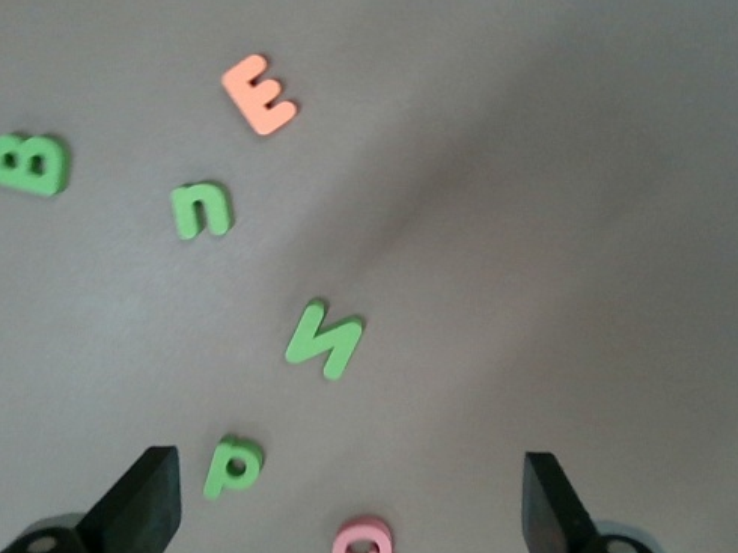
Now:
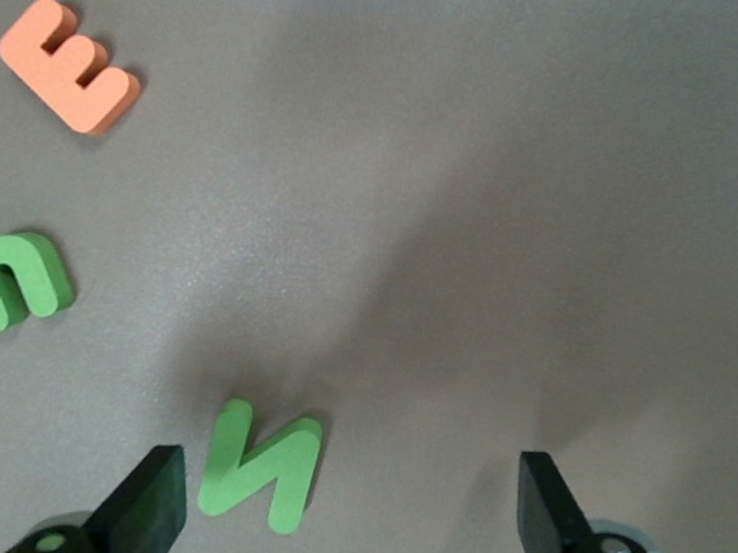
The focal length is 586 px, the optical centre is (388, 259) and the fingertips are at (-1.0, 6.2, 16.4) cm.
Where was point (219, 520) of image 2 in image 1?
[296, 367]
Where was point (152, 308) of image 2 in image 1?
[277, 237]
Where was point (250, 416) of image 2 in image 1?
[324, 310]
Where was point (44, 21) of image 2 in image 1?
[252, 68]
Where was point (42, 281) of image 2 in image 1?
[221, 214]
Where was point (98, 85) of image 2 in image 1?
[277, 109]
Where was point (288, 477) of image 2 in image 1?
[340, 347]
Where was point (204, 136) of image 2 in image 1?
[327, 144]
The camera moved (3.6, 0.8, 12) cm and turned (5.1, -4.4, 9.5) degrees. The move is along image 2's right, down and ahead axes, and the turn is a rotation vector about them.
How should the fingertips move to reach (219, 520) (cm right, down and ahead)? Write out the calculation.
Same point in image 1: (296, 367)
Lens distortion: small
With the camera's turn undone = (296, 367) rotated by (-5.1, 4.4, -9.5) degrees = (364, 431)
Shift in x = 364 - 219 = 145 px
Pixels from centre = 364 - 388 = -24 px
Depth = (focal length × move right - pixels from centre × move ahead) / shift = (586 × 3.6 - (-24) × 12) / 145 = (2109.6 - (-288)) / 145 = 2397.6 / 145 = 16.5 cm
Right of the camera ≈ -4.9 cm
Down from the camera ≈ 7.5 cm
From the fingertips = (right, down, depth) - fingertips = (-4.9, 7.5, 16.5) - (-1.0, 6.2, 16.4) = (-3.9, 1.3, 0.1) cm
Is that point where the fingertips would close? maybe
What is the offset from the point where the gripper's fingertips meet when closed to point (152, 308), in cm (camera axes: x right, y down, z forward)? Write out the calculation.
Same point in image 1: (277, 237)
Lens distortion: small
With the camera's turn undone = (277, 237) rotated by (-5.1, 4.4, -9.5) degrees = (325, 304)
Shift in x = 325 - 152 = 173 px
Pixels from centre = 325 - 388 = -63 px
Depth = (focal length × move right - pixels from centre × move ahead) / shift = (586 × 3.6 - (-63) × 12) / 173 = (2109.6 - (-756)) / 173 = 2865.6 / 173 = 16.6 cm
Right of the camera = (x - centre x) × depth / focal length = (152 - 388) × 16.6 / 586 = -6.7 cm
Down from the camera = (y - centre y) × depth / focal length = (308 - 259) × 16.6 / 586 = 1.4 cm
From the fingertips = (right, down, depth) - fingertips = (-6.7, 1.4, 16.6) - (-1.0, 6.2, 16.4) = (-5.7, -4.8, 0.2) cm
Is that point where the fingertips would close? no
